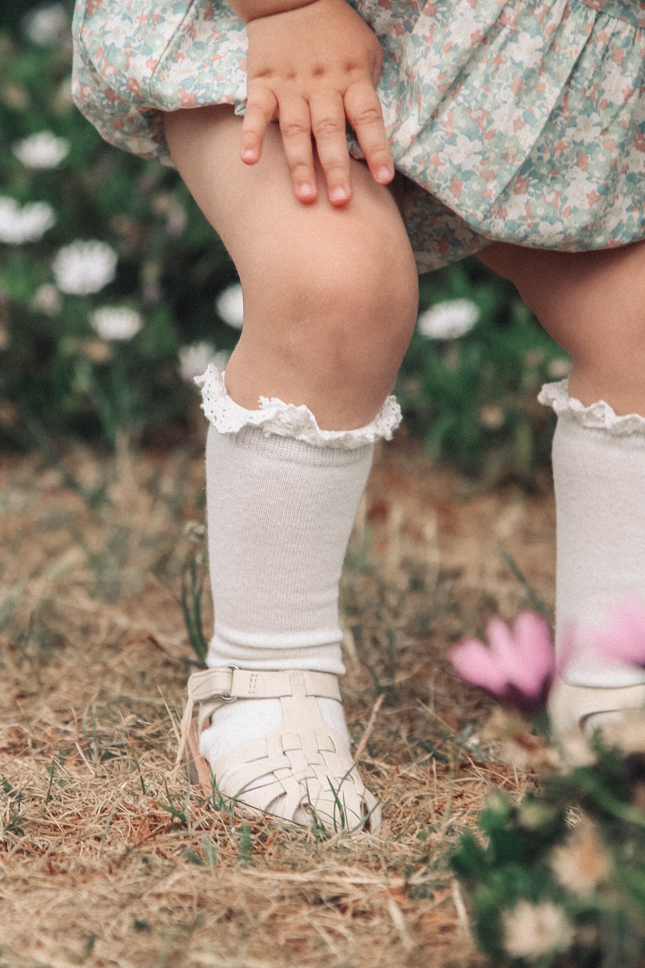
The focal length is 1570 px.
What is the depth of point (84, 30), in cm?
75.1
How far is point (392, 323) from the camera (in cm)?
70.7
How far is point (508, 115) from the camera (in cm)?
70.8
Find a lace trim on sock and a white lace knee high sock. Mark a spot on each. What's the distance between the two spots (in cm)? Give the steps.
Lace trim on sock: pixel (290, 417), depth: about 70.2 cm
White lace knee high sock: pixel (279, 544), depth: about 72.7 cm
Offset across the image: about 5.8 cm
Depth offset = 72.7 - 70.2 = 2.5 cm
Total distance = sqrt(offset across the image^2 + depth offset^2) = sqrt(5.8^2 + 2.5^2) = 6.3 cm
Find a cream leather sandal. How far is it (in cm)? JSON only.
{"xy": [282, 749], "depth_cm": 72.1}
